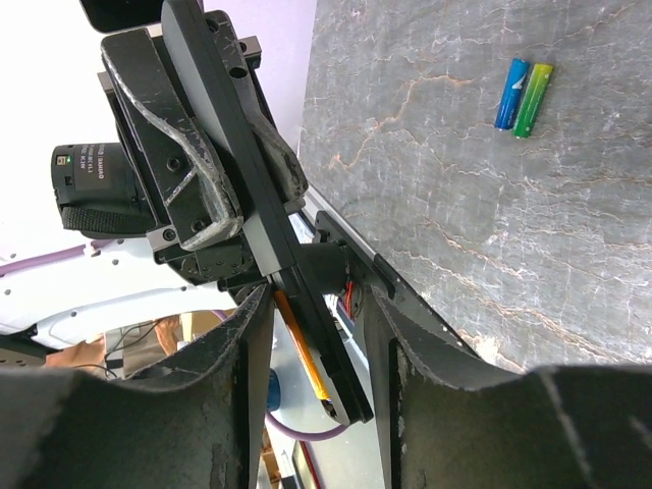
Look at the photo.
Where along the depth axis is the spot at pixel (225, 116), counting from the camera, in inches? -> approximately 4.8 in
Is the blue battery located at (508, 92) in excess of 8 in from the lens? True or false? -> true
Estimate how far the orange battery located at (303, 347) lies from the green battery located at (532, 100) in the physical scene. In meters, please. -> approximately 0.209 m
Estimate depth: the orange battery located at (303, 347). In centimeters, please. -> approximately 13.7 cm
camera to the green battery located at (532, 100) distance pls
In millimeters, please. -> approximately 240 mm
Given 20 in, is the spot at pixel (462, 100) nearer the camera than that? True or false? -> true
